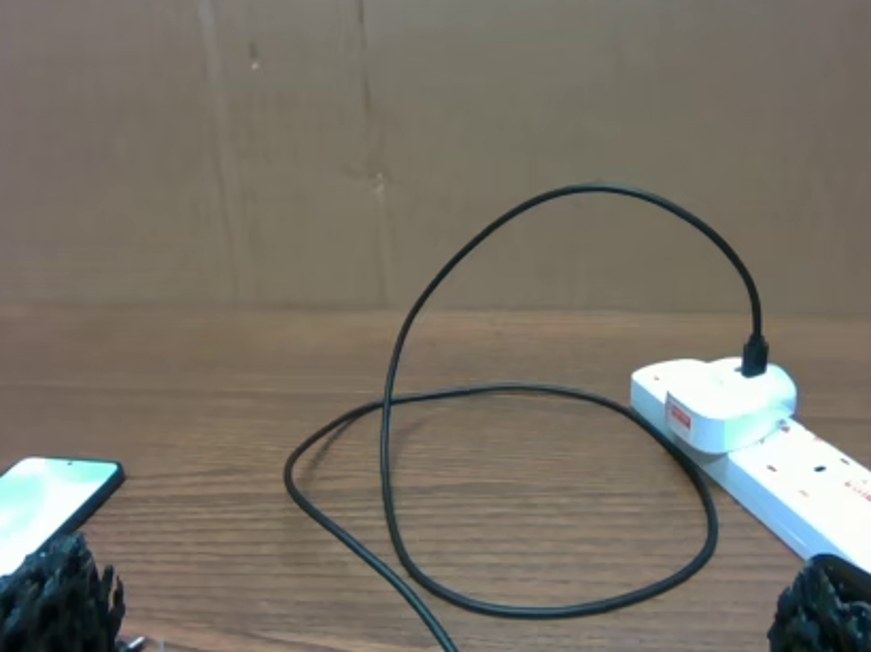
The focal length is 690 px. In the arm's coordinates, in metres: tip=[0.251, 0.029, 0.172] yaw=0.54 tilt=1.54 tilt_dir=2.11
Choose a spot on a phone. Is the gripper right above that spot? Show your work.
Phone: at (41, 498)
Going straight down, the gripper lands: below the image
Gap right in the image ≈ -0.259 m
Gap up in the image ≈ 0.247 m
Image right, in the arm's axes = (cos(yaw), sin(yaw)) = (cos(0.54), sin(0.54)) = (0.858, 0.514)
Image up, in the arm's axes = (-sin(yaw), cos(yaw)) = (-0.514, 0.858)
Move = gap right * image right + gap up * image up = -0.259 * (0.858, 0.514) + 0.247 * (-0.514, 0.858) = (-0.349, 0.079) m
New position = tip + move = (0.251, 0.029) + (-0.349, 0.079) = (-0.098, 0.108) m
Distance to move = sqrt((-0.349)^2 + 0.079^2) = 0.358 m
Lined up (within 0.02 m)? 0.358 >= 0.02, so no
